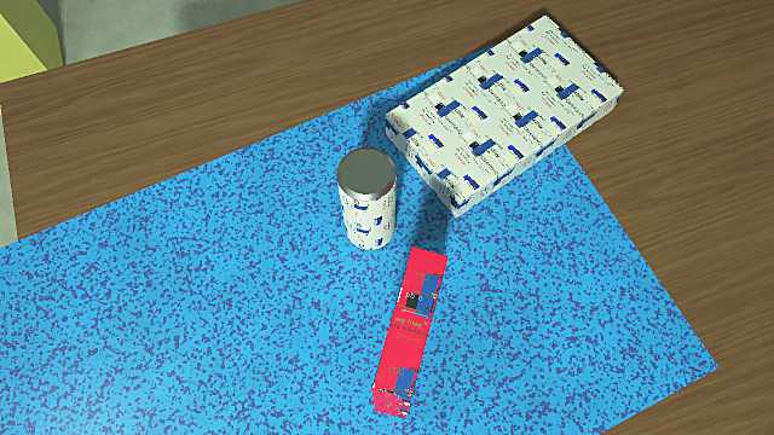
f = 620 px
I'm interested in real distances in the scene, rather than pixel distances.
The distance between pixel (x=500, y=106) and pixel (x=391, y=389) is 36 cm.
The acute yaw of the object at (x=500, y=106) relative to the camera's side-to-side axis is 36°.
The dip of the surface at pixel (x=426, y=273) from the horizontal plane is 0°.
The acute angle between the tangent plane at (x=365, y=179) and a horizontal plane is 0°.
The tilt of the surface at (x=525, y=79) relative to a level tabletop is 0°.
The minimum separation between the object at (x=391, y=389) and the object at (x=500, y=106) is 10 cm.
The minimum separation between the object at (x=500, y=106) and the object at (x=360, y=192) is 6 cm.
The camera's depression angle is 67°.
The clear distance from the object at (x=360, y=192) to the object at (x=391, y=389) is 6 cm.
